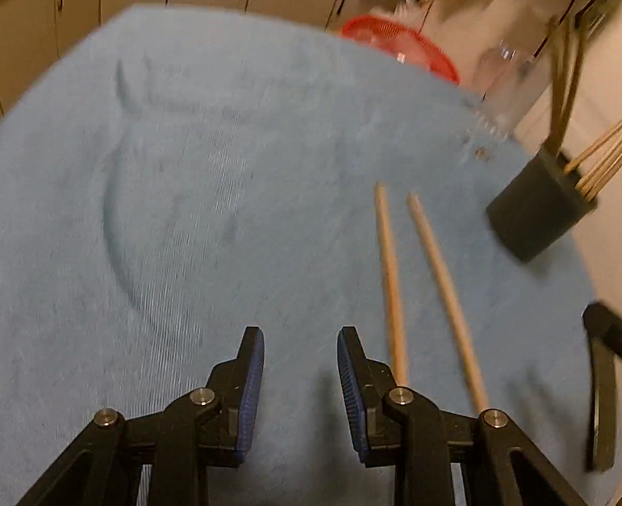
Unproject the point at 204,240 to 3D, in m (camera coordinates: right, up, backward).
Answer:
(-0.060, 0.007, -0.172)

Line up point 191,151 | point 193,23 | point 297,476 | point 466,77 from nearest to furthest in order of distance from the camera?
point 297,476
point 191,151
point 193,23
point 466,77

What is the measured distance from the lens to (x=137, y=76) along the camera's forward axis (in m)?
0.234

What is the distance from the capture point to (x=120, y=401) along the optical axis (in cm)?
11.3

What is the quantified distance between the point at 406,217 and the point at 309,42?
0.310 meters

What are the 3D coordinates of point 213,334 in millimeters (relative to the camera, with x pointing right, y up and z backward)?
(-47, -39, -146)

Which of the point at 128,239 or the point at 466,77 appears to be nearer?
the point at 128,239

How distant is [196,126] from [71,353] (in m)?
0.180

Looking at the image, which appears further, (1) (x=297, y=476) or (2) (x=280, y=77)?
(2) (x=280, y=77)

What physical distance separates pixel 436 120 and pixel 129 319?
0.390m

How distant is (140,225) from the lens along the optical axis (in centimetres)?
16.3

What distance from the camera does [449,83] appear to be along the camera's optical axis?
1.604ft

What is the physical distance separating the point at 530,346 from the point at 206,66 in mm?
396

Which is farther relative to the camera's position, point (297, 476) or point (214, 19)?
point (214, 19)

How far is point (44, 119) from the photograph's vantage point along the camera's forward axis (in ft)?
0.577

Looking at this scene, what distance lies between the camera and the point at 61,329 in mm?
118

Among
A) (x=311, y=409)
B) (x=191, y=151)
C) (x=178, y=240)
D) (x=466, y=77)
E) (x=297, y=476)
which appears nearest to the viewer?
(x=297, y=476)

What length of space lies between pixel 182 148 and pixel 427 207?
0.197m

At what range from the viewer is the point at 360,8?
1.067 meters

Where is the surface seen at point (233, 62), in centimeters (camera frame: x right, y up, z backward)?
(-8.0, 20.2, -28.9)

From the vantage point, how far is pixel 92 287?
13.5cm

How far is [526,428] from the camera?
0.170 metres

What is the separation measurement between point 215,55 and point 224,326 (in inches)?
11.52
